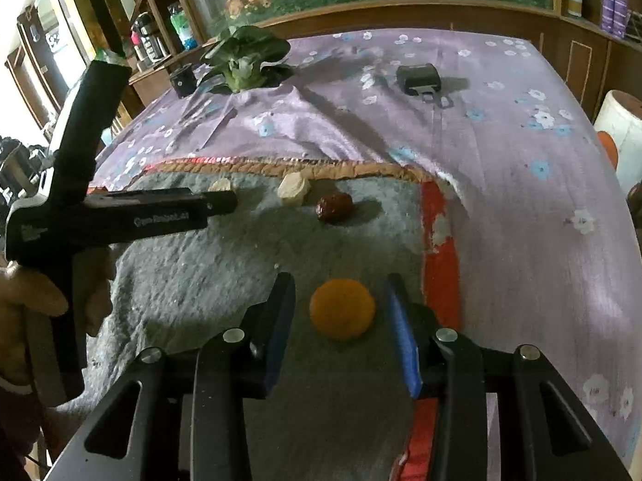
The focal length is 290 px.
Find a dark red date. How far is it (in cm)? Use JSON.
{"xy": [334, 206], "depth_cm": 19.7}
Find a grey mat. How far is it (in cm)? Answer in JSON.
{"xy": [221, 251], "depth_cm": 21.0}
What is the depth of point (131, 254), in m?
0.231
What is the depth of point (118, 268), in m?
0.220
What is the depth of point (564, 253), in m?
0.143
